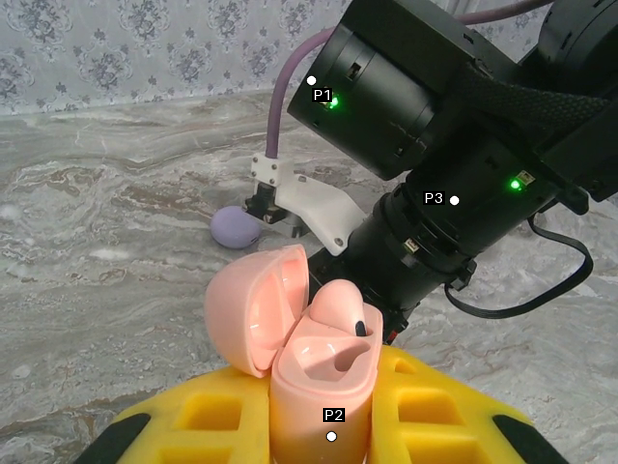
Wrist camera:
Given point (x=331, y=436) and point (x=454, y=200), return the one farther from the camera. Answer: Probably point (x=454, y=200).
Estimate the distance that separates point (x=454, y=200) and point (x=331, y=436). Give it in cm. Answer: It comes to 13.5 cm.
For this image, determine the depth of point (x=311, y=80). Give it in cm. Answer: It's roughly 15.6 cm from the lens.
